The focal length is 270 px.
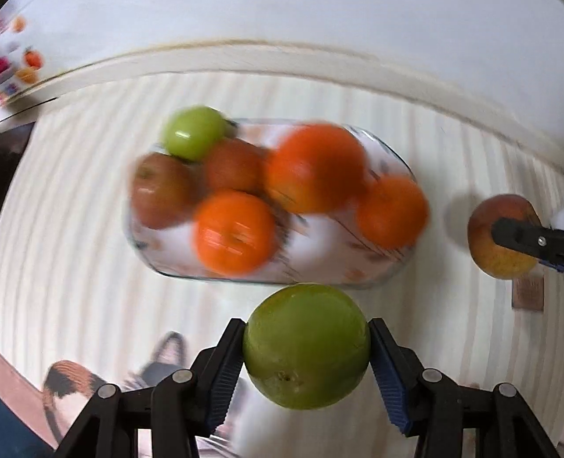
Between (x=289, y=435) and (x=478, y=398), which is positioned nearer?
(x=478, y=398)

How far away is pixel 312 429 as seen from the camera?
21.9 cm

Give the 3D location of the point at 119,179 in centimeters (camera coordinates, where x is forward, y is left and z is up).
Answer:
(29.1, 20.4, 6.6)

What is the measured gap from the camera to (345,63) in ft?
0.99

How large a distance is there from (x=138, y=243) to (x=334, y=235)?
0.21m

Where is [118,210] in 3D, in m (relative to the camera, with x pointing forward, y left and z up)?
(0.281, 0.196, 0.025)

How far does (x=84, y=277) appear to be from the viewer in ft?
0.86

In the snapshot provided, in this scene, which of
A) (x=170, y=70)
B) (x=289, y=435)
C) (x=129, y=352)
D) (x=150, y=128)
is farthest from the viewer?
(x=170, y=70)

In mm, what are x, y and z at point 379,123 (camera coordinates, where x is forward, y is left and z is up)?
(307, -119, 136)

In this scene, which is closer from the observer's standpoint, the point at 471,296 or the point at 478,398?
the point at 478,398

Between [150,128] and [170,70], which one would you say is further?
[170,70]

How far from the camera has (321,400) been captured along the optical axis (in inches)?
3.47

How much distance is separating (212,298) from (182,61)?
33.7cm

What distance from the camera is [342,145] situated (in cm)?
21.3

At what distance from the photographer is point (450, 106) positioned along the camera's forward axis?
1.027ft

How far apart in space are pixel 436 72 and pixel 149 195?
0.38 metres

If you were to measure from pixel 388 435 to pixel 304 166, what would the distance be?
0.29 meters

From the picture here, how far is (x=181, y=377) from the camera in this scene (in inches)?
2.78

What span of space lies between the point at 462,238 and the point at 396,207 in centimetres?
12.8

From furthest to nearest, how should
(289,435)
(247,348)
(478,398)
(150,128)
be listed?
(150,128) > (289,435) > (247,348) > (478,398)

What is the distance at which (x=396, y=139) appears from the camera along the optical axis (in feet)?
0.99

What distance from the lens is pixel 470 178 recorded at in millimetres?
290

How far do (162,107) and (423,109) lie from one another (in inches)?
14.14
